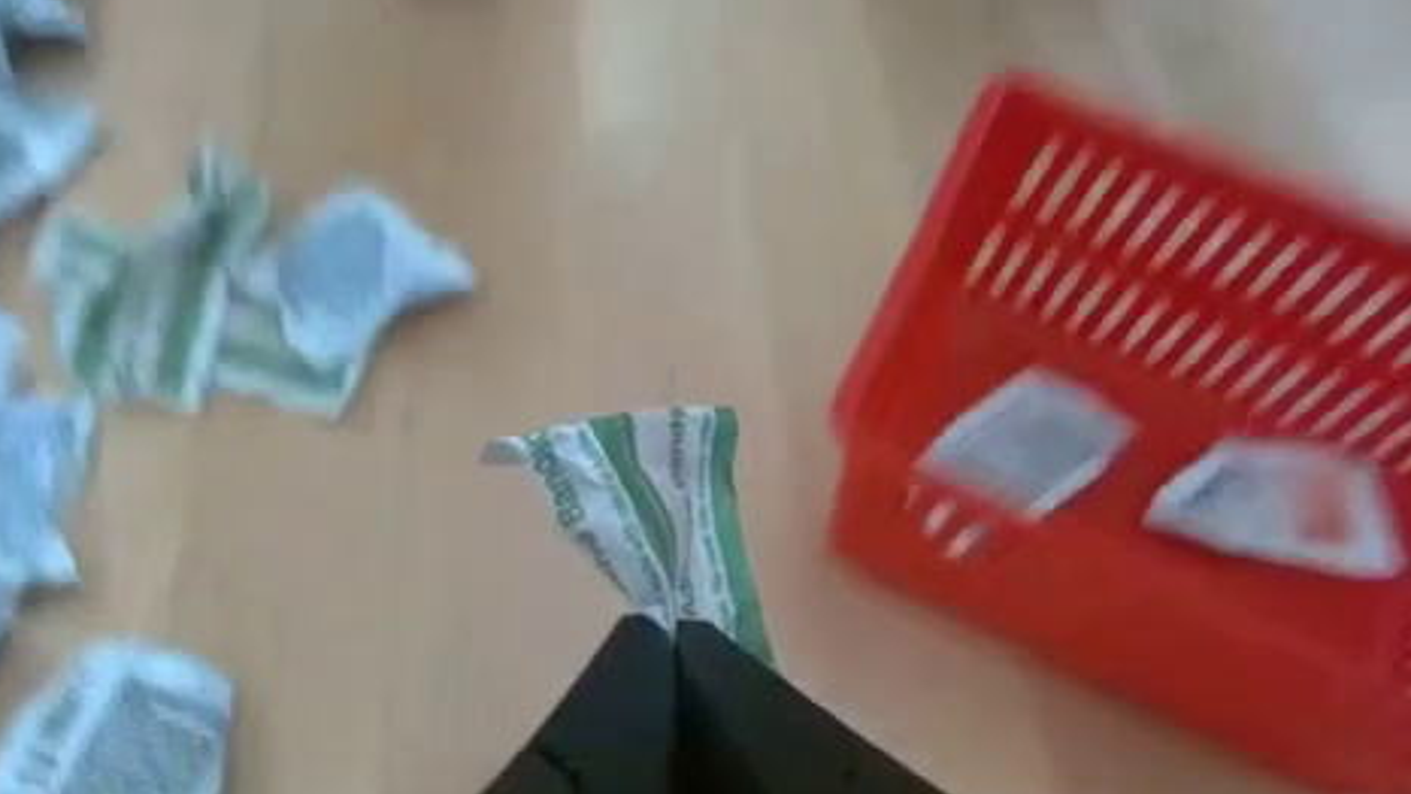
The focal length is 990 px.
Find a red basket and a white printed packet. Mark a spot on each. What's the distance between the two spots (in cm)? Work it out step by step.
Red basket: pixel (1124, 265), depth ≈ 23.9 cm
White printed packet: pixel (1273, 501), depth ≈ 23.6 cm
Offset in the image plane ≈ 6.7 cm
Depth offset = 23.9 - 23.6 = 0.3 cm
Straight-line distance = sqrt(offset in the image plane^2 + depth offset^2) = sqrt(6.7^2 + 0.3^2) = 6.7 cm
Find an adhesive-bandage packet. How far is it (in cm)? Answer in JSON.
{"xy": [358, 265], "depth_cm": 25.1}
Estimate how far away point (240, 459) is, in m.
0.228
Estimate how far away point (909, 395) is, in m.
0.248
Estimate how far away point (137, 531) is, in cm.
21.7
